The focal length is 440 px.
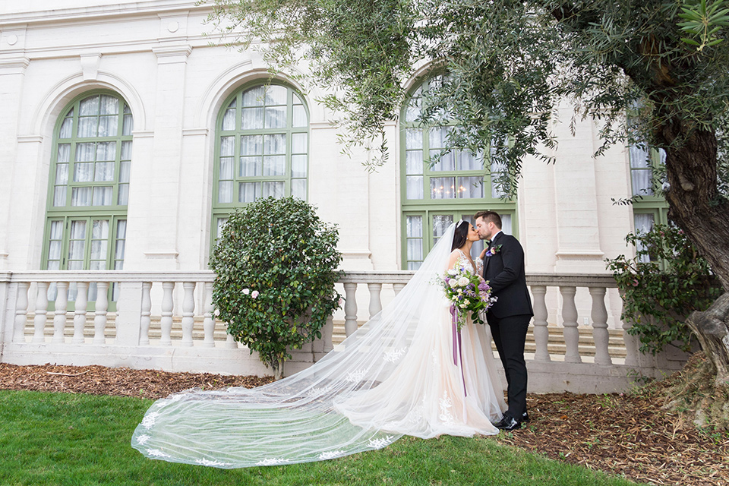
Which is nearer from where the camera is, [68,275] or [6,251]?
[68,275]

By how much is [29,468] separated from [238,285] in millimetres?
2838

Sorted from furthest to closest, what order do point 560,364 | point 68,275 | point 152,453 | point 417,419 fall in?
point 68,275, point 560,364, point 417,419, point 152,453

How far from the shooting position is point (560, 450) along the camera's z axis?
3680 mm

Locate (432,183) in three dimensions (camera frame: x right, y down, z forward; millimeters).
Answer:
(1658, -1454, 10781)

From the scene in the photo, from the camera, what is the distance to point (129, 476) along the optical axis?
3.09 metres

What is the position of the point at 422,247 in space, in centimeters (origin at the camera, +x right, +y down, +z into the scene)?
(140, 12, 1067)

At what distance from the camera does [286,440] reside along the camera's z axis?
371 cm

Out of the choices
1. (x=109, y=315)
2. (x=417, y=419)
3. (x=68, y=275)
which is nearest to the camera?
(x=417, y=419)

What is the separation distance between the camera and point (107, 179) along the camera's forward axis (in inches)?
469

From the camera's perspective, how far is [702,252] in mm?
4230

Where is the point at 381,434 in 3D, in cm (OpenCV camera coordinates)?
(15, 168, 386)

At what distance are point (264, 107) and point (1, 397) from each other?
856cm

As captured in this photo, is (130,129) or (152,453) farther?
(130,129)

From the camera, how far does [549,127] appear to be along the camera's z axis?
10.1 metres

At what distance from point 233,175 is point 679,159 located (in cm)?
980

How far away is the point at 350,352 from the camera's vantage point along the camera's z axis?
4883 millimetres

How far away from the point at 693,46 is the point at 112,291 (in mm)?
12399

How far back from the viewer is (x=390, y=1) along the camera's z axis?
4434mm

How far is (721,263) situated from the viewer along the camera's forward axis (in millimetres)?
4074

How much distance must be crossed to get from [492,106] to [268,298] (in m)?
3.40

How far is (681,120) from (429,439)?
3.43m

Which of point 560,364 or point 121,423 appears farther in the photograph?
point 560,364
